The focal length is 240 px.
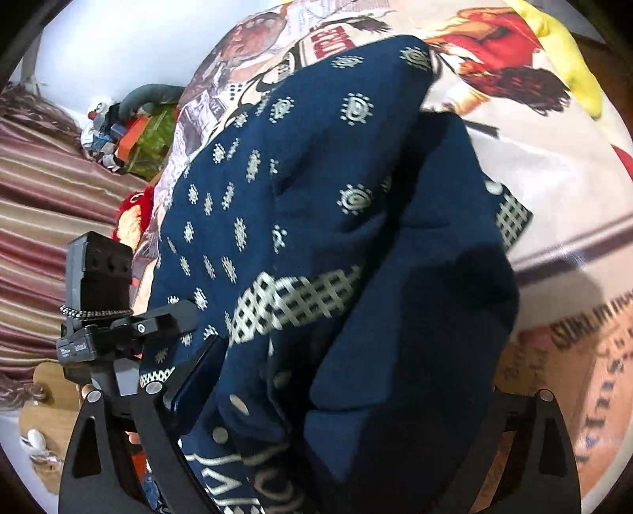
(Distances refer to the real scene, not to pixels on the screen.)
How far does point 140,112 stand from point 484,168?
5.797 feet

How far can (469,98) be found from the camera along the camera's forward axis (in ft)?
0.316

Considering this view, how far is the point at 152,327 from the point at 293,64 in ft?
0.821

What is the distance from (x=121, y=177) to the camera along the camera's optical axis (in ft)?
4.164

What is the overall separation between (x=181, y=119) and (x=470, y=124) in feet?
2.005

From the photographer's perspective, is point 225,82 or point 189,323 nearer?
point 189,323

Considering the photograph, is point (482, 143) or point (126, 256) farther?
point (126, 256)

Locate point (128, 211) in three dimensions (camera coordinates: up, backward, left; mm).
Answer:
(162, -537, 559)

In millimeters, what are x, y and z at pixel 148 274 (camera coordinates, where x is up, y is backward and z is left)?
(-15, -375, 320)

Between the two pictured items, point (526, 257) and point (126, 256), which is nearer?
point (526, 257)

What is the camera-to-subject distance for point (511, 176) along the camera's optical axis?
7.9cm

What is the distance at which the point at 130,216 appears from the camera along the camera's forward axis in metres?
0.534

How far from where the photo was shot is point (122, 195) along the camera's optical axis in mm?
1315

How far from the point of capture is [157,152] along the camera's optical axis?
3.777 ft

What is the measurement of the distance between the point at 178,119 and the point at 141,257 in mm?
360

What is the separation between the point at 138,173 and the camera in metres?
1.302

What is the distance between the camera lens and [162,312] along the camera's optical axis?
12.3 cm

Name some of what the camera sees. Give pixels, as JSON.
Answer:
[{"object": "yellow cloth", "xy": [562, 51]}, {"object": "striped curtain", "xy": [44, 206]}, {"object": "blanket", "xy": [554, 166]}, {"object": "garment", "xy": [317, 206]}]
